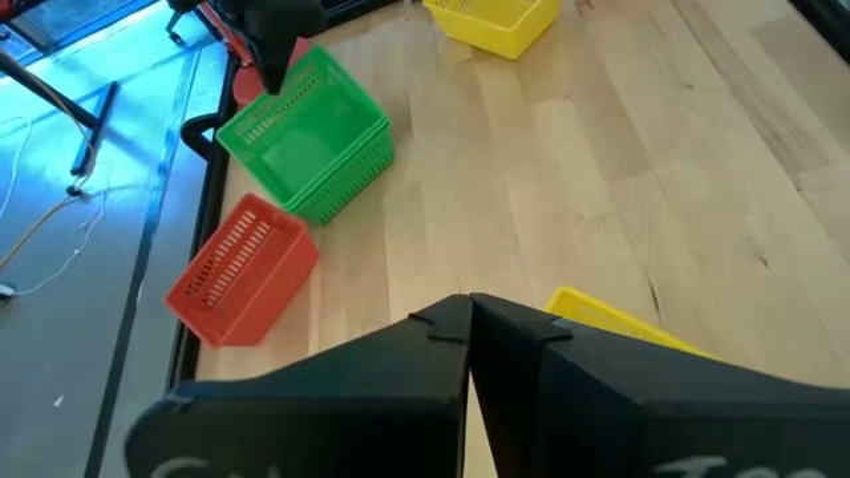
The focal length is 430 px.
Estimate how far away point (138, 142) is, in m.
2.62
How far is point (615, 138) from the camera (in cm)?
44.5
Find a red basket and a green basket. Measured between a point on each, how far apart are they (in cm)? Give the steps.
Red basket: at (234, 290), depth ~ 52.0 cm
Green basket: at (308, 140), depth ~ 55.9 cm
Offset across the image ~ 20.7 cm
Depth offset = 55.9 - 52.0 = 3.9 cm
Total distance = sqrt(offset across the image**2 + depth offset**2) = sqrt(20.7**2 + 3.9**2) = 21.1 cm
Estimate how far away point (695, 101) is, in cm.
43.5
